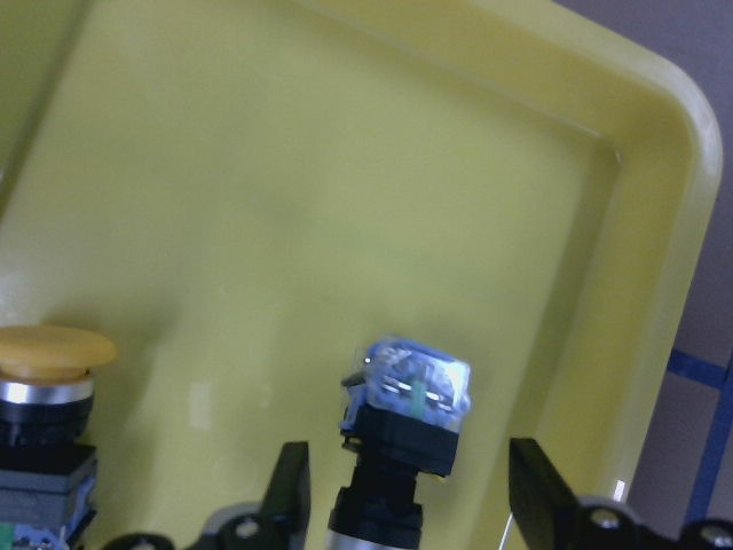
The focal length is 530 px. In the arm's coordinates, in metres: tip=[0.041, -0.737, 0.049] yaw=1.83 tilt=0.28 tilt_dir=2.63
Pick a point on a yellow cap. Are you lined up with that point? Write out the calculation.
Yellow cap: pixel (47, 354)
Going straight down, the gripper lands at: (400, 459)
Offset right in the picture ≈ -0.106 m
Offset up in the picture ≈ 0.036 m
Picture right, in the arm's axes = (cos(yaw), sin(yaw)) = (cos(1.83), sin(1.83)) = (-0.256, 0.967)
Picture up, in the arm's axes = (-sin(yaw), cos(yaw)) = (-0.967, -0.256)
Move = offset right × picture right + offset up × picture up = -0.106 × (-0.256, 0.967) + 0.036 × (-0.967, -0.256) = (-0.008, -0.112) m
New position = tip + move = (0.041, -0.737) + (-0.008, -0.112) = (0.033, -0.849) m
Length of the move = √((-0.008)² + (-0.112)²) = 0.112 m
Lined up (within 0.02 m)? 0.112 ≥ 0.02, so no
